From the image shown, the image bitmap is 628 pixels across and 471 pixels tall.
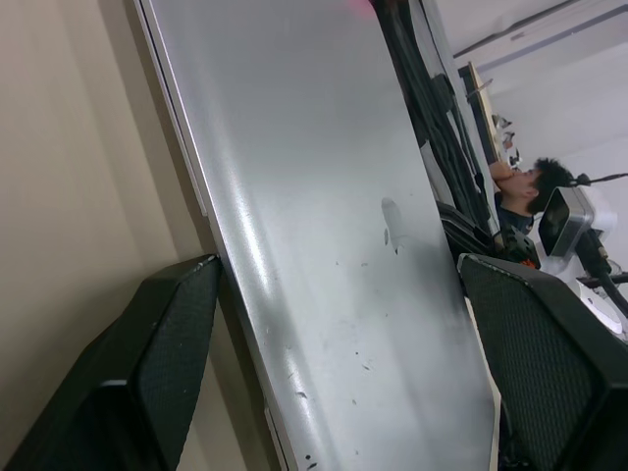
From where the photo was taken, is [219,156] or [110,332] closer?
[110,332]

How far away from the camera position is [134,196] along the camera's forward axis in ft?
0.291

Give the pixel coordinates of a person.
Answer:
(526, 187)

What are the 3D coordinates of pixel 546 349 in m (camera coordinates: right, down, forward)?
(0.041, 0.020, 0.067)

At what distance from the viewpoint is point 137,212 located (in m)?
0.089

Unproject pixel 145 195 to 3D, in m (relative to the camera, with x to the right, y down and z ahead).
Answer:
(-0.039, -0.009, 0.090)

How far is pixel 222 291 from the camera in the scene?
9.7 cm

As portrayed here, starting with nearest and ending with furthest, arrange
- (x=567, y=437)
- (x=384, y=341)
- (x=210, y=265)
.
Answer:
1. (x=567, y=437)
2. (x=210, y=265)
3. (x=384, y=341)

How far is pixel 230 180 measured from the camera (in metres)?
0.096

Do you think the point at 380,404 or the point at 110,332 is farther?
the point at 380,404

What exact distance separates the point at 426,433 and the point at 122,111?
0.142 meters

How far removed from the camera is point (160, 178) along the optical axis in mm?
93

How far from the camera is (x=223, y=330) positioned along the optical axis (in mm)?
95

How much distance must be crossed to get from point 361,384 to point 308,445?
0.082ft

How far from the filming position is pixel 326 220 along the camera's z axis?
0.120 m

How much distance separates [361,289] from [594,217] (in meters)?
0.189

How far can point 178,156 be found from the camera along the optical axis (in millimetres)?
95

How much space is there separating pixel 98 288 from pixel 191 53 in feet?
0.199
